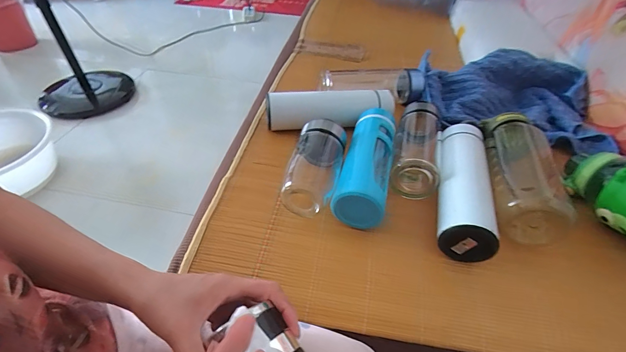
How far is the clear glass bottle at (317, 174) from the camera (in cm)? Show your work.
Edges: (331, 120), (295, 214)
Real span parallel to the image plane ~ 14.5 cm
Span in pixels = sqrt((331 - 295)**2 + (214 - 120)**2) = 101 px
Focal length ~ 320 px
Depth = focal length * real span / span in pixels = 320 * 14.5 / 101 = 45.9 cm
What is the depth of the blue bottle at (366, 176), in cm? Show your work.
Edges: (370, 108), (354, 228)
Real span parallel to the image plane ~ 17.7 cm
Span in pixels = sqrt((370 - 354)**2 + (228 - 108)**2) = 121 px
Depth = focal length * real span / span in pixels = 320 * 17.7 / 121 = 46.8 cm
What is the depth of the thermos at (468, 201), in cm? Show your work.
Edges: (467, 123), (467, 262)
Real span parallel to the image plane ~ 19.4 cm
Span in pixels = 262 - 123 = 139 px
Depth = focal length * real span / span in pixels = 320 * 19.4 / 139 = 44.7 cm
